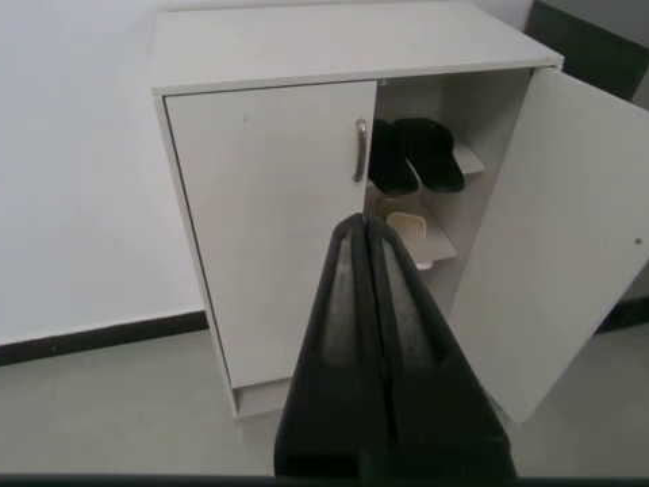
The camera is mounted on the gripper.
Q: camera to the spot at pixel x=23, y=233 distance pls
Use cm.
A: About 91.0 cm from the camera.
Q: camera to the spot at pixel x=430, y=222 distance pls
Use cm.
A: About 105.8 cm from the camera.
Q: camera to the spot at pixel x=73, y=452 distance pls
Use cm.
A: About 100.6 cm from the camera.
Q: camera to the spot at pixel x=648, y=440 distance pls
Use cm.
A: About 114.3 cm from the camera.
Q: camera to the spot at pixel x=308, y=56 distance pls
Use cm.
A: About 56.3 cm from the camera.
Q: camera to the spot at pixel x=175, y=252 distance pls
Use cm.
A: About 104.5 cm from the camera.
